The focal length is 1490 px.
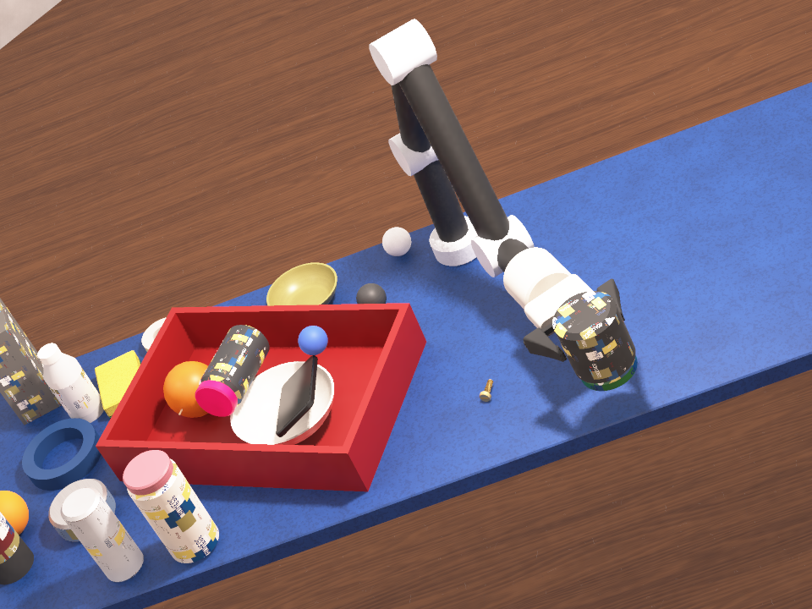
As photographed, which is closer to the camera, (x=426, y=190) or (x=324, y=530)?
(x=324, y=530)

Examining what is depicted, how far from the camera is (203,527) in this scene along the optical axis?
1.860m

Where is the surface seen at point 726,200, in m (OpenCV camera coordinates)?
(0.440, -0.144, 2.052)

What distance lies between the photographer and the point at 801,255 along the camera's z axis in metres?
1.929

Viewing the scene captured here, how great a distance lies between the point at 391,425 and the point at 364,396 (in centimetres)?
7.0

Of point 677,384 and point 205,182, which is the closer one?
point 677,384

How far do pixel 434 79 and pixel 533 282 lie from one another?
280 millimetres

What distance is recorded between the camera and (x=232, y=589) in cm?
285.4

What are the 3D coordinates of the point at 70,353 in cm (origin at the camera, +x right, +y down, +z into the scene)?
(-80.1, 11.6, 356.3)

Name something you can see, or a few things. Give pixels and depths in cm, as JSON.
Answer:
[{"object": "jar", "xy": [170, 506], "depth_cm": 181.1}, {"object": "sponge", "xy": [116, 379], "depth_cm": 216.0}]

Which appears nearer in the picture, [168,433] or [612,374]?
[612,374]

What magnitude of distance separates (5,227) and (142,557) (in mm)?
2347

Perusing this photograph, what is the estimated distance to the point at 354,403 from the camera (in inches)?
78.55

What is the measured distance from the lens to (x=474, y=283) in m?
2.097

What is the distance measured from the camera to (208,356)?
7.106 ft

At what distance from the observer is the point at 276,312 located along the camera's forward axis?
207.5 centimetres

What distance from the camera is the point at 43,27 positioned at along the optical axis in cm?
488.6

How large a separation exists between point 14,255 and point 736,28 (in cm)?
194.6
